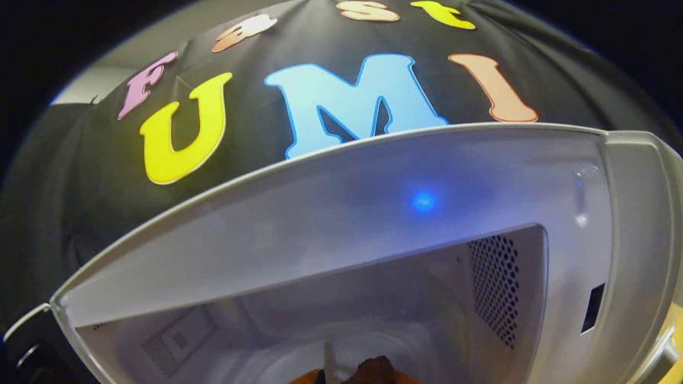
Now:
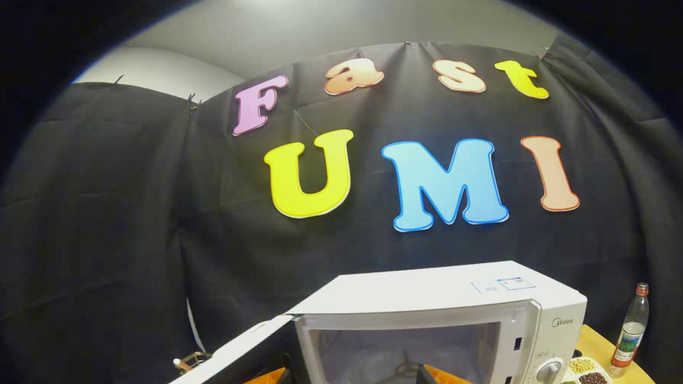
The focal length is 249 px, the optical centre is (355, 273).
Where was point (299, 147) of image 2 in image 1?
[173, 106]
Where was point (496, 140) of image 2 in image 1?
[416, 54]
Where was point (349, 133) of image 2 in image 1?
[228, 75]
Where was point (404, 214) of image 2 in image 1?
[299, 140]
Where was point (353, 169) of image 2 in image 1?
[229, 108]
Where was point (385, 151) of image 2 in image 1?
[270, 79]
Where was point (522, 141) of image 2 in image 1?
[450, 57]
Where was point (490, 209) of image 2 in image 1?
[423, 120]
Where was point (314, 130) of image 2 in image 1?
[192, 85]
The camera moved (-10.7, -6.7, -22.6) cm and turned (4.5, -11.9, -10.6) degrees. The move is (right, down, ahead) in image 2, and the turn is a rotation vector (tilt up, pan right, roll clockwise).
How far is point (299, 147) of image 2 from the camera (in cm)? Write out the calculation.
Same point in image 1: (173, 106)
Lens distortion: too large to triangulate
Depth by eye ≈ 70.9 cm
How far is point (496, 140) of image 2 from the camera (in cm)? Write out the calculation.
Same point in image 1: (416, 54)
Lens distortion: too large to triangulate
Depth by eye ≈ 55.1 cm
